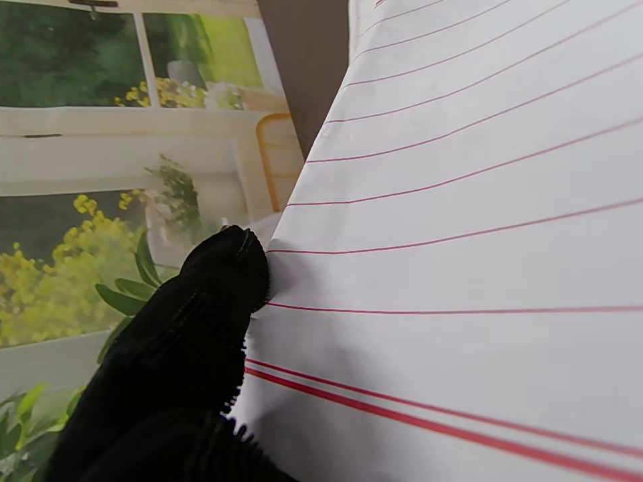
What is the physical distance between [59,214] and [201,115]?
239 millimetres

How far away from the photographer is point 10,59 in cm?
45.0

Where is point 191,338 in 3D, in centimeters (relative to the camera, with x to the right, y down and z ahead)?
(-2.2, 1.7, 6.0)

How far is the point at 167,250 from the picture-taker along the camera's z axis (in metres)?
0.437

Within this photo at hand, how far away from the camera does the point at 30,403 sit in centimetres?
32.0

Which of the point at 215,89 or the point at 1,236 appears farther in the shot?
the point at 215,89

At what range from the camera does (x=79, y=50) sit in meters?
0.492

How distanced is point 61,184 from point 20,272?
117mm

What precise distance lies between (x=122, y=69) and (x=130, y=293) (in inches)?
12.99

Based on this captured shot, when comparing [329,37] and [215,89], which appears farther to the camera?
[215,89]

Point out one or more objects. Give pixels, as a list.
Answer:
- white paper (499, 235)

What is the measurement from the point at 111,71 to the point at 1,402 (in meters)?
0.437

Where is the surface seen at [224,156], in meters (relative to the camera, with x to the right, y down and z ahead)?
(-0.142, -0.122, 0.523)

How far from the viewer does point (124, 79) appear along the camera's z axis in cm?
50.2

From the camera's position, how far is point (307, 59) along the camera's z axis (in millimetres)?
504

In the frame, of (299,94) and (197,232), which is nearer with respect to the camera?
(197,232)

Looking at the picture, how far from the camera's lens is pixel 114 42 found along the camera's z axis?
0.517 metres

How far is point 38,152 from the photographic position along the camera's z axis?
417mm
